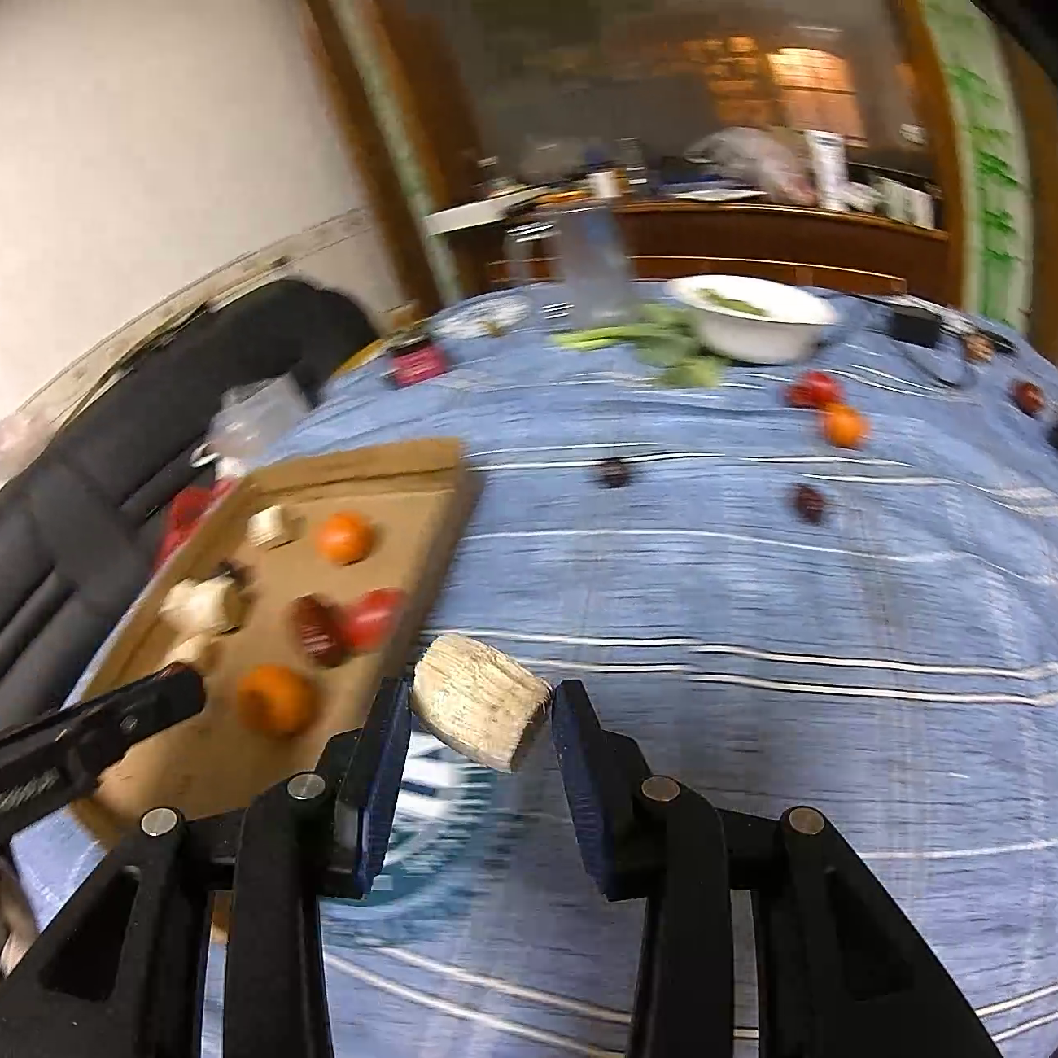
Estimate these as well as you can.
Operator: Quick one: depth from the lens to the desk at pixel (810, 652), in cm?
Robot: Approximately 18 centimetres
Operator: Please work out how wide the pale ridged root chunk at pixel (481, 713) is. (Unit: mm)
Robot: Approximately 33 millimetres
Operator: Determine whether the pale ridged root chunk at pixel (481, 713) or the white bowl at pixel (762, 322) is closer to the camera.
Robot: The pale ridged root chunk
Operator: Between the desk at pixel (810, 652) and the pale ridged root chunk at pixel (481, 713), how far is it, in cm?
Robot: Approximately 17 centimetres
